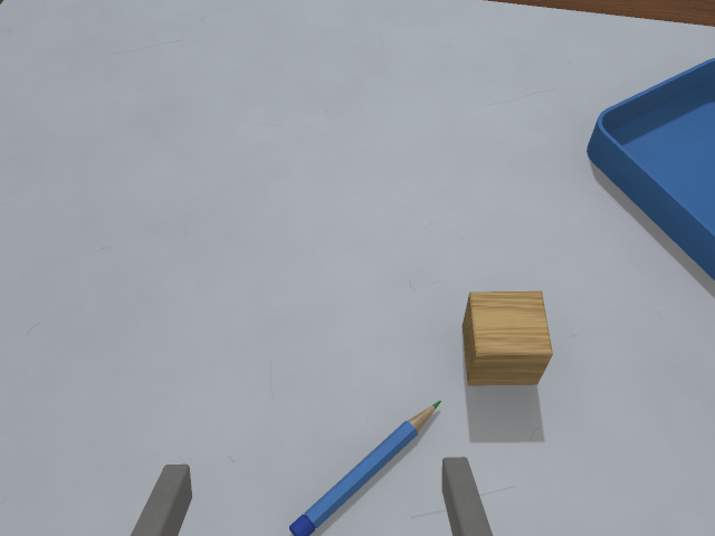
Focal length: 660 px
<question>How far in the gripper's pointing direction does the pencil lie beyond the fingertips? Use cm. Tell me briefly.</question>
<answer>12.4 cm from the fingertips.</answer>
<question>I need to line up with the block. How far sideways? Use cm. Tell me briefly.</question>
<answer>From here, 8.4 cm right.</answer>
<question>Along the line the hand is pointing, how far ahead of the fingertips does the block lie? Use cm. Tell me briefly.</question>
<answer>14.2 cm from the fingertips.</answer>
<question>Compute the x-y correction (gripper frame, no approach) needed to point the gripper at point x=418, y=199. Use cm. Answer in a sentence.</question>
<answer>It needs 5.3 cm right and 3.4 cm up.</answer>
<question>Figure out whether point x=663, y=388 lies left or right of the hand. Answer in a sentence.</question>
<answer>That's right.</answer>
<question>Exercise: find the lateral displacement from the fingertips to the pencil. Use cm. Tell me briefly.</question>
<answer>Looks like 1.4 cm right.</answer>
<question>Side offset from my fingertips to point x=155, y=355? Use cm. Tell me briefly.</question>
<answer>Estimate: 9.6 cm left.</answer>
